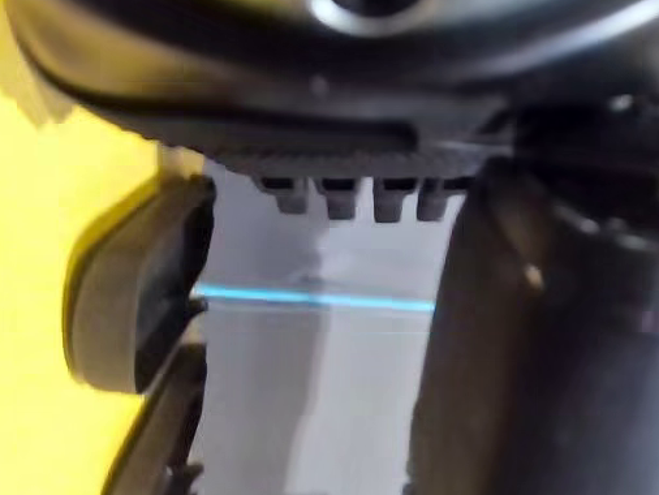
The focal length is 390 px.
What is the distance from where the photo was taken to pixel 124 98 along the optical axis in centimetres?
5.3

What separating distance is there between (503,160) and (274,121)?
3.2 centimetres

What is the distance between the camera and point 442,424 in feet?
0.192

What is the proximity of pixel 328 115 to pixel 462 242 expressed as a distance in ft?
0.084

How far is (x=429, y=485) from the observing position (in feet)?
0.209

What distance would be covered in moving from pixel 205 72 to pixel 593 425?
0.188 ft

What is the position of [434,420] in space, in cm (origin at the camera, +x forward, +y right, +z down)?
(6.1, 1.7, 2.8)

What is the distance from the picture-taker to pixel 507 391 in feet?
0.144

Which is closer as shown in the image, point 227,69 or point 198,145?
point 227,69

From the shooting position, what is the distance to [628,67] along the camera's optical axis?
4.2cm

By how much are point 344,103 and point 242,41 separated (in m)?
0.013

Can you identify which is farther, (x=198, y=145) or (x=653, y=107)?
(x=198, y=145)

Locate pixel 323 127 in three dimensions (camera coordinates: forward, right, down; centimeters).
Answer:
(5.4, -0.1, -1.7)

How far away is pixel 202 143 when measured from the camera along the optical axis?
6.5cm

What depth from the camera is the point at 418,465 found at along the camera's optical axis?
7.0 cm

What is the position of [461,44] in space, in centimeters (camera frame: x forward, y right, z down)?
(4.2, 1.5, -2.2)

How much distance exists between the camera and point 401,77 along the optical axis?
1.75 inches

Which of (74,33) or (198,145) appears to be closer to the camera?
(74,33)

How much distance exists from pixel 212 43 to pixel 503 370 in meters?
0.049

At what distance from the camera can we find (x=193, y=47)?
4.4 cm

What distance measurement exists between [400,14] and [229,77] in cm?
2.0
